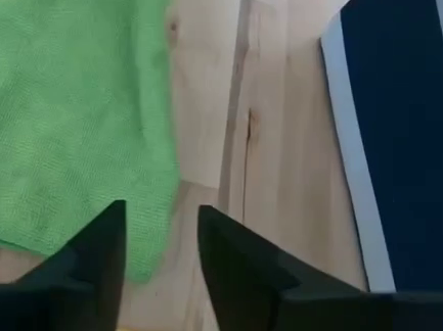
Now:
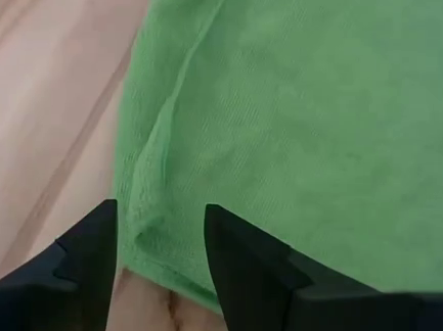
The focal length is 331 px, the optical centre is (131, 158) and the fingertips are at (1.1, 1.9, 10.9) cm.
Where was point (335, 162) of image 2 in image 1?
[66, 110]
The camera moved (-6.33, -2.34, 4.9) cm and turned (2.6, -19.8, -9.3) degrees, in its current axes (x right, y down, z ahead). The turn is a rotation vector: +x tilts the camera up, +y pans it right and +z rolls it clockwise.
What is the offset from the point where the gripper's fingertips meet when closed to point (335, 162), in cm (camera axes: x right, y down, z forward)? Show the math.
Same point in image 1: (66, 110)
Lens distortion: small
Corrected for the turn = (66, 110) rotated by (-2.6, 19.8, 9.3) degrees = (188, 125)
Disparity in x = 188 - 335 = -147 px
Pixels from centre = 188 - 131 = 57 px
Depth = (focal length · move right - pixels from centre · move ahead) / disparity = (331 · (-6.33) - 57 · 4.9) / (-147) = (-2095.23 - 279.3) / (-147) = -2374.53 / (-147) = 16.2 cm
Right of the camera = (x - centre x) · depth / focal length = (335 - 131) · 16.2 / 331 = 10.0 cm
Down from the camera = (y - centre y) · depth / focal length = (162 - 158) · 16.2 / 331 = 0.2 cm
From the fingertips = (right, down, depth) - fingertips = (10.0, 0.2, 16.2) - (1.1, 1.9, 10.9) = (8.9, -1.7, 5.3) cm
Is that point where the fingertips would close? no
